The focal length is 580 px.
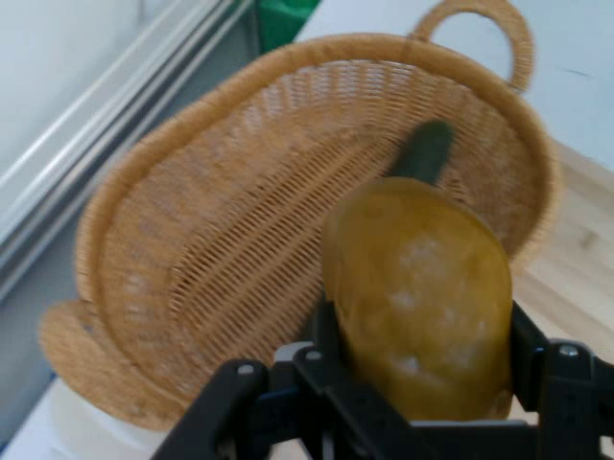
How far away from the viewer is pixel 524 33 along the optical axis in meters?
0.45

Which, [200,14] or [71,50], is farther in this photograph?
[200,14]

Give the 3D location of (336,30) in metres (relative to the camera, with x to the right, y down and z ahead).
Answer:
(0.031, -0.220, 0.641)

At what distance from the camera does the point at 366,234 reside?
164 mm

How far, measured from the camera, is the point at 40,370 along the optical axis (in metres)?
0.68

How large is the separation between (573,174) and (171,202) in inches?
13.39

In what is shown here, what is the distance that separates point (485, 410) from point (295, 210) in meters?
0.34

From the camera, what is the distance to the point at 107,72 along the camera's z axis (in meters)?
0.66

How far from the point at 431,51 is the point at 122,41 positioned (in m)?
0.38

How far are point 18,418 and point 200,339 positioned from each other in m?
0.38

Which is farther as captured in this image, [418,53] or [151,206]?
[418,53]

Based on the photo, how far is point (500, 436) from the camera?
0.11 m

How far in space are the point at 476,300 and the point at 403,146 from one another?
0.34 m

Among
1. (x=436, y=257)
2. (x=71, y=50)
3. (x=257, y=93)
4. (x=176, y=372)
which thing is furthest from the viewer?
(x=71, y=50)

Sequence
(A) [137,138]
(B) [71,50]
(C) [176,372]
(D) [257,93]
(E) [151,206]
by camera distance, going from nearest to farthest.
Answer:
(C) [176,372] → (E) [151,206] → (D) [257,93] → (B) [71,50] → (A) [137,138]

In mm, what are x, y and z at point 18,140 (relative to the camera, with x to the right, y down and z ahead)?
(-288, -89, 585)

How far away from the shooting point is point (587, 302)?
432 millimetres

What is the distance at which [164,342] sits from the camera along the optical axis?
1.331ft

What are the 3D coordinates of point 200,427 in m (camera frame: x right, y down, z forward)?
(-0.020, 0.037, 0.108)

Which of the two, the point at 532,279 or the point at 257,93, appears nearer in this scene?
the point at 532,279

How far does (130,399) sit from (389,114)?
330 millimetres

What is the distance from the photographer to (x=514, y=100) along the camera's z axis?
1.491ft

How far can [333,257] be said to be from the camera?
0.570 ft
